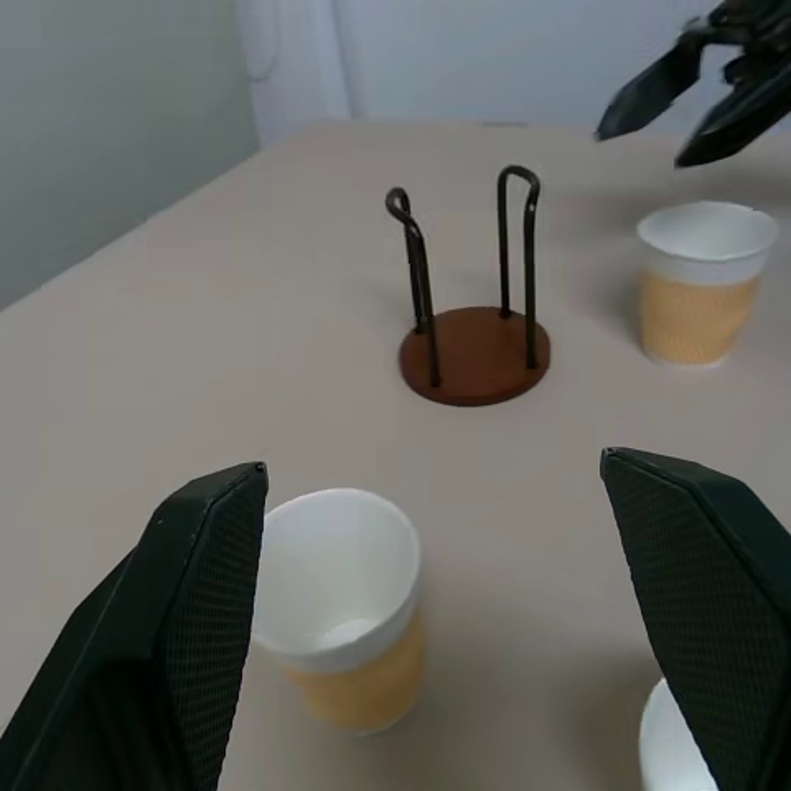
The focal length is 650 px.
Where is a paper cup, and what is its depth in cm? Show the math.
Location: (336, 618)
Edges: (337, 490), (337, 725)
Size in pixels = 725 - 490 = 235 px
Actual size: about 9.1 cm
Depth = focal length * actual size / size in pixels = 650 * 9.1 / 235 = 25.2 cm
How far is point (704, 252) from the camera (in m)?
0.379
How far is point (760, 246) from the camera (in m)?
0.332
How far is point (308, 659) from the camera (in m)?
0.210
